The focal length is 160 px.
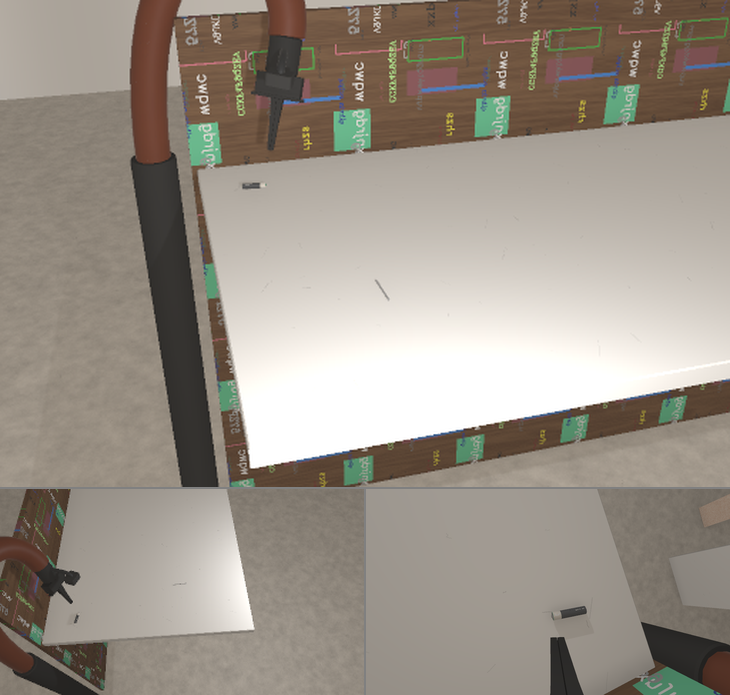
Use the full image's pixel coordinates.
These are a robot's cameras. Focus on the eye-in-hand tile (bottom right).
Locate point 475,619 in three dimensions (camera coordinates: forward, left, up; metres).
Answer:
(0.191, 0.085, -0.033)

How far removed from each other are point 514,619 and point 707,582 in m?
1.471

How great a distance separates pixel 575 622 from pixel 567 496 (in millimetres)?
163

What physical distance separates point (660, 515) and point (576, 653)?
1566 mm

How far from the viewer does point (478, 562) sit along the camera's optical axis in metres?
0.191

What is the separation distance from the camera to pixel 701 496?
1386mm

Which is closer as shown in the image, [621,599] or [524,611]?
[524,611]

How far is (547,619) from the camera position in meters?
0.208

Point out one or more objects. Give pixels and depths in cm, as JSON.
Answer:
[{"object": "battery", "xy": [568, 613], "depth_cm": 20.2}]

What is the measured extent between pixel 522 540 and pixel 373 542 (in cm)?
15.6

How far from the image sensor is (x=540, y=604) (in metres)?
0.206

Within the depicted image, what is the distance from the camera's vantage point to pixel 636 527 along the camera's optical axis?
1.271 metres

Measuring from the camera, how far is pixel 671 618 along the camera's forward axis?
52.84 inches

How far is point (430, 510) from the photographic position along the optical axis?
18.1 centimetres

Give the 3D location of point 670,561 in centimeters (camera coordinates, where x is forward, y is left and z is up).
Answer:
(132.2, -99.3, 25.3)

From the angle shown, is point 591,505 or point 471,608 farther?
point 591,505

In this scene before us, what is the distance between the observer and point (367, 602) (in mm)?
171
